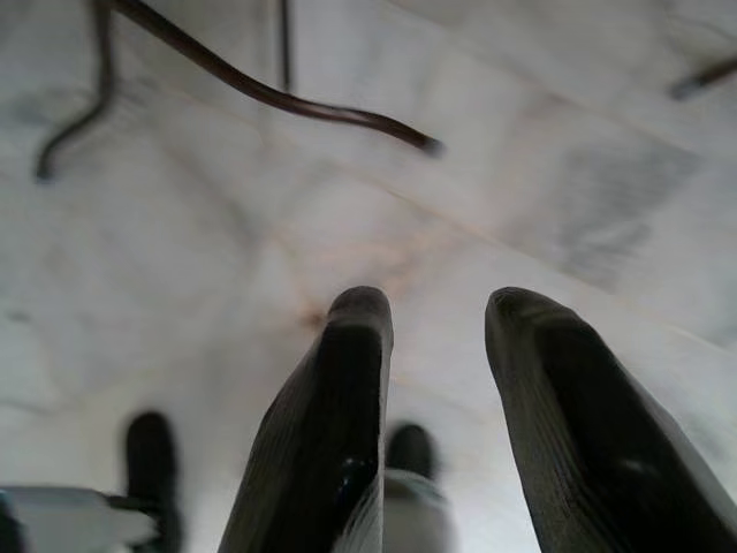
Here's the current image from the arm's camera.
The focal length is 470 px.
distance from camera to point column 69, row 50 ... 33 inches
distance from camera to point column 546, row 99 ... 30 inches
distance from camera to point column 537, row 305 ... 3 inches
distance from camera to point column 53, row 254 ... 30 inches
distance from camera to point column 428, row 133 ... 29 inches
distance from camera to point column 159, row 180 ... 30 inches
